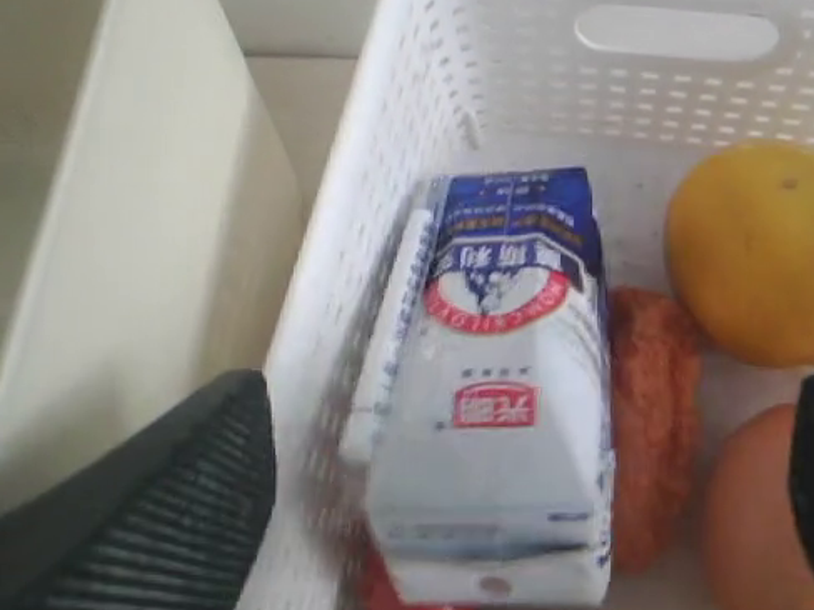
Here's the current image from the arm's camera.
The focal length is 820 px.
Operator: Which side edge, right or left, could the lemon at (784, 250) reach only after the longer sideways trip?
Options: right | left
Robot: left
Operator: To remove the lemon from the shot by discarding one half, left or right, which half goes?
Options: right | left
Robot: right
